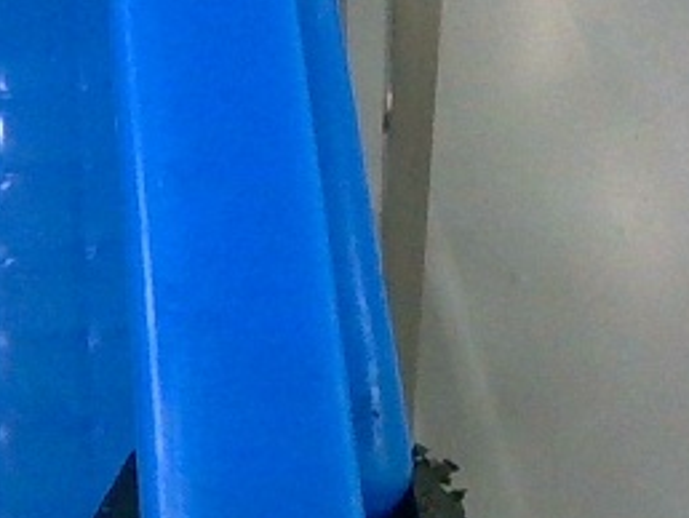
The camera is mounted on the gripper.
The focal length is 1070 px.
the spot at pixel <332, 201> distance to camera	8.3 centimeters.
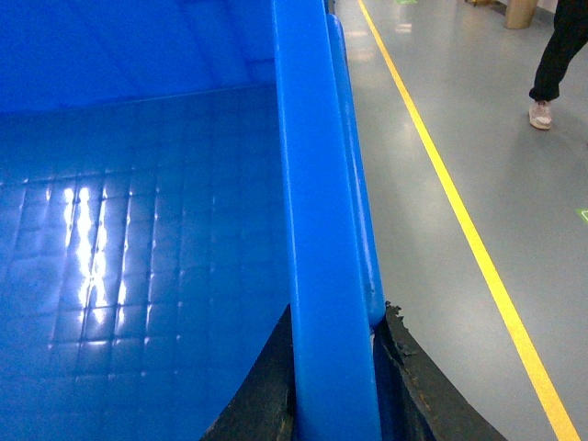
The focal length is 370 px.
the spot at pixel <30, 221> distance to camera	27.3 centimeters.
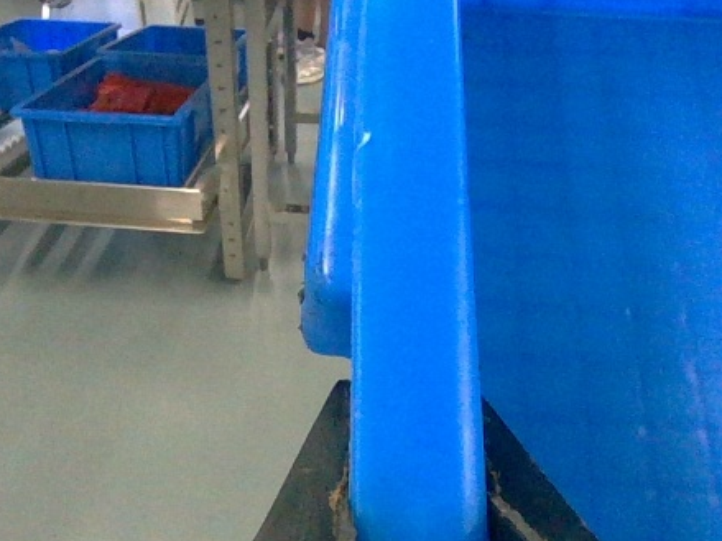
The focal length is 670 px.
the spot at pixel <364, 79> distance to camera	9.6 centimeters.
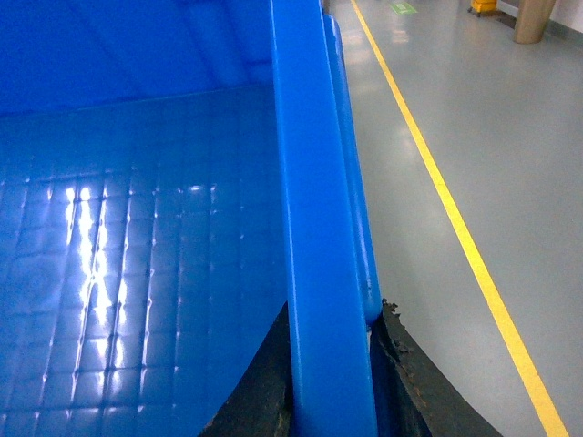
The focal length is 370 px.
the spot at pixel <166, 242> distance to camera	25.6 centimeters.
